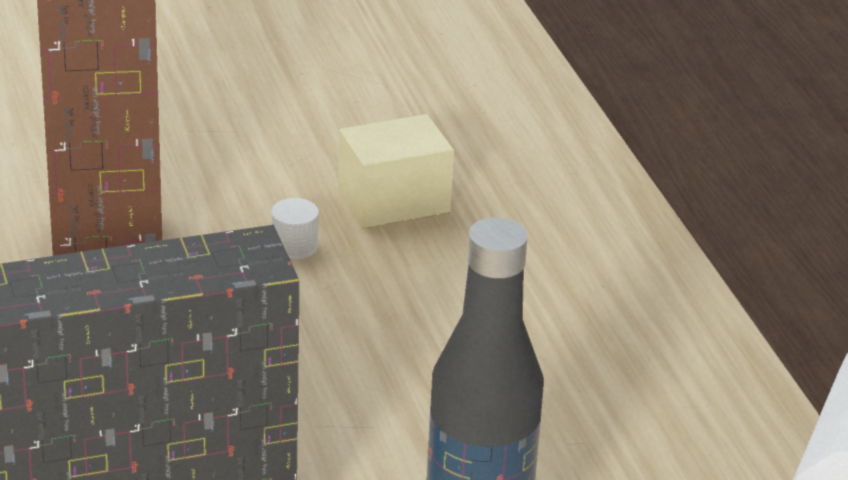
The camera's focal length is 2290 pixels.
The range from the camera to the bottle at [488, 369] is 3.9ft.
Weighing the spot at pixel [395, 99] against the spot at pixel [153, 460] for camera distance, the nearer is the spot at pixel [153, 460].
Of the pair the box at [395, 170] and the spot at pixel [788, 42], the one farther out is the spot at pixel [788, 42].
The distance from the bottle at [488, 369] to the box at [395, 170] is 1.3ft.
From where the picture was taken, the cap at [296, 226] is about 5.0ft away.
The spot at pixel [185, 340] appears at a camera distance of 3.9ft.
